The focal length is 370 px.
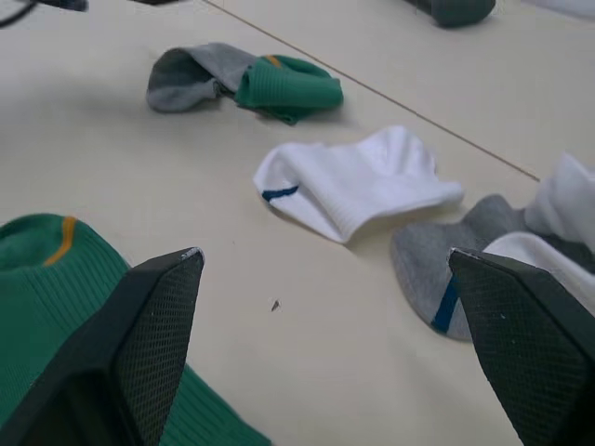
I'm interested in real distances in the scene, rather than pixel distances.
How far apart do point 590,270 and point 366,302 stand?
0.390 ft

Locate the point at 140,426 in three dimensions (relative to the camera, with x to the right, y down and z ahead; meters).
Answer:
(-0.027, 0.036, 0.064)

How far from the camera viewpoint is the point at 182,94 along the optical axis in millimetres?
344

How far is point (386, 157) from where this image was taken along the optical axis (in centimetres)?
28.3

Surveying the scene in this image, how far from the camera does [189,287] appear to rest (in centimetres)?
9.3

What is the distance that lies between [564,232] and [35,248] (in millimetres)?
312

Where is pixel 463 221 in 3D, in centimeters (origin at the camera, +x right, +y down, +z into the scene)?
(10.7, -0.1, 23.0)

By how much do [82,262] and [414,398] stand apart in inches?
7.66

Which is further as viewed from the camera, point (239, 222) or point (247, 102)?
point (247, 102)

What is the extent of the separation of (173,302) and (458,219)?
0.22 m

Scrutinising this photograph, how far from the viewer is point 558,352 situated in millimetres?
62

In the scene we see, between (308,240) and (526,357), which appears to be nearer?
(526,357)

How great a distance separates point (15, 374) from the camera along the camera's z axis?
0.560 feet

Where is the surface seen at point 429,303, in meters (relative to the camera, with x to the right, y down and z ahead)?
(0.073, 0.044, 0.198)

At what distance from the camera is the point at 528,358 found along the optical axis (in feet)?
0.23

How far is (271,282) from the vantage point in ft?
0.70

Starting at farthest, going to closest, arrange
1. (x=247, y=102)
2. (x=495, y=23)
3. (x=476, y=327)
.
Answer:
(x=495, y=23)
(x=247, y=102)
(x=476, y=327)

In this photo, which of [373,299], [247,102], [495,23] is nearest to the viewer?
[373,299]

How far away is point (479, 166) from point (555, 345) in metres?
0.26

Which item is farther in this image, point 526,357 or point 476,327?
point 476,327

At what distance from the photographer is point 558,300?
6.7cm

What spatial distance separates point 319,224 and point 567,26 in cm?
51.6

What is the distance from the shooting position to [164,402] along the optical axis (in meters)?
0.07
